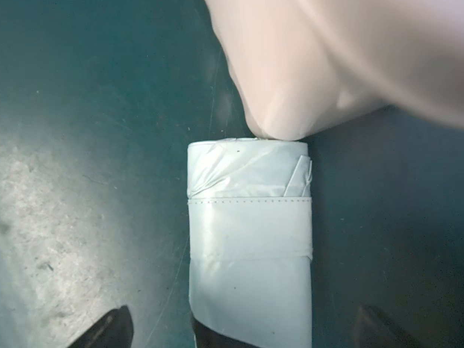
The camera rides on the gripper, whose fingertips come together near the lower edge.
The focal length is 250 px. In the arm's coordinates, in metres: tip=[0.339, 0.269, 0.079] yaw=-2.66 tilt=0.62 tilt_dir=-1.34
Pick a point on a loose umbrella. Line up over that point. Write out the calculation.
Loose umbrella: at (249, 243)
Where the gripper would land: (230, 300)
Gap right in the picture ≈ 0.010 m
Gap up in the picture ≈ 0.026 m
Picture right, in the arm's axes = (cos(yaw), sin(yaw)) = (cos(-2.66), sin(-2.66)) = (-0.886, -0.463)
Picture up, in the arm's axes = (-sin(yaw), cos(yaw)) = (0.463, -0.886)
Move = gap right × picture right + gap up × picture up = 0.010 × (-0.886, -0.463) + 0.026 × (0.463, -0.886) = (0.003, -0.028) m
New position = tip + move = (0.339, 0.269) + (0.003, -0.028) = (0.342, 0.241) m
Length of the move = √(0.003² + (-0.028)²) = 0.028 m
Already lined up (within 0.02 m)? 0.028 ≥ 0.02, so no
